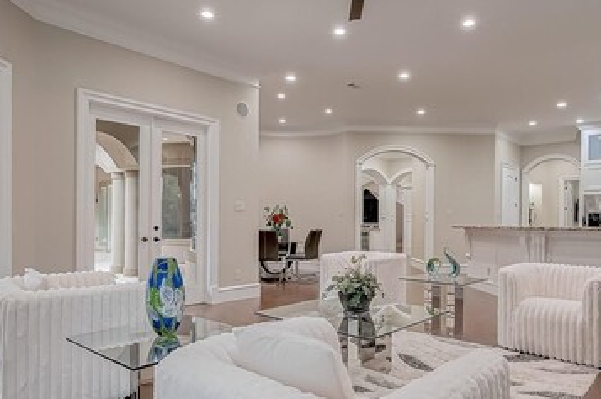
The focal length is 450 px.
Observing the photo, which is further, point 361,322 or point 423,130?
point 423,130

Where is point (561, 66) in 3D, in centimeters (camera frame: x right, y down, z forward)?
(333, -168, 557)

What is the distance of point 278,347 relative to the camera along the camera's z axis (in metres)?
1.30

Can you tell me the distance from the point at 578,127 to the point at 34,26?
9067mm

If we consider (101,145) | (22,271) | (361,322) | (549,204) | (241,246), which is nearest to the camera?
(361,322)

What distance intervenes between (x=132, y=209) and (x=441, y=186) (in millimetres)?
6195

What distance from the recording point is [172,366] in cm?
131

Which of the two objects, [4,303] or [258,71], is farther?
[258,71]

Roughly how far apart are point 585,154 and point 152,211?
318 inches

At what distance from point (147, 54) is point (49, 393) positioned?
149 inches

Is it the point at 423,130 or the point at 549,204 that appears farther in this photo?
the point at 549,204

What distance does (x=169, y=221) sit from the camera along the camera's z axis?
548 centimetres

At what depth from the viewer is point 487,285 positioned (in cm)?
673

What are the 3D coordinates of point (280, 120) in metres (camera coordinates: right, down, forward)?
(-0.37, -1.57, 9.18)

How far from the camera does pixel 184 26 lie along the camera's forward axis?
4.80 meters

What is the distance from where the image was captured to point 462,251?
29.9 feet

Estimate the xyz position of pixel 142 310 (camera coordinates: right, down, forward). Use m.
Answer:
(-0.99, 0.71, 2.89)

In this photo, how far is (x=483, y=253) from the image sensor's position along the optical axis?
6.66 meters

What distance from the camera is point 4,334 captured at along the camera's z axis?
8.00 feet

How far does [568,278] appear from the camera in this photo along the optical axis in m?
3.69

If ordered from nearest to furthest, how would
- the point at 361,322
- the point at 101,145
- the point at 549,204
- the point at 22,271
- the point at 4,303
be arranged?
the point at 4,303 < the point at 361,322 < the point at 22,271 < the point at 101,145 < the point at 549,204

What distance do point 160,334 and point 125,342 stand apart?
0.17 meters

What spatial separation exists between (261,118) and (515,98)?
4.70 meters
